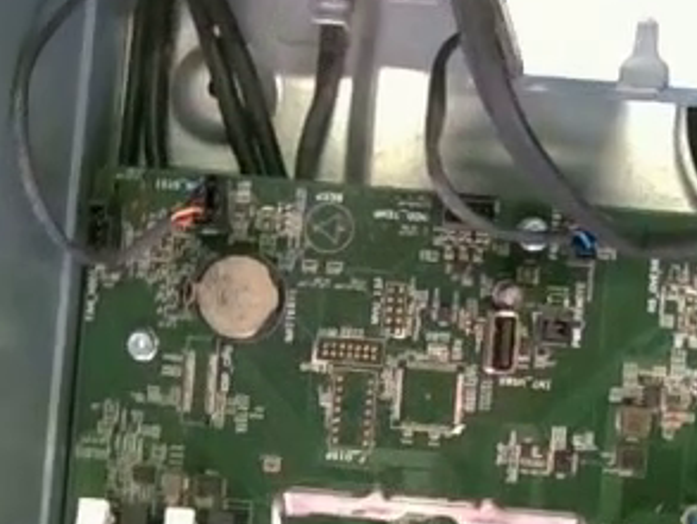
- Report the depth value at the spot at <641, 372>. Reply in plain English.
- The spot at <641, 372> sits about 0.231 m away.
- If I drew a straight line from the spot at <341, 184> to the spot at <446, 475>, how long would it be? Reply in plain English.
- My estimate is 0.078 m.
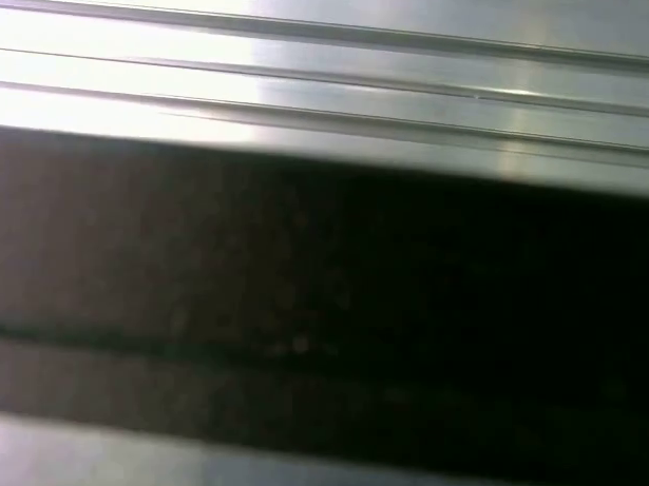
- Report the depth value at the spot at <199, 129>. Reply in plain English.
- The spot at <199, 129> sits about 0.185 m away.
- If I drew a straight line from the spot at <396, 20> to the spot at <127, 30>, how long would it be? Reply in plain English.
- My estimate is 0.122 m.
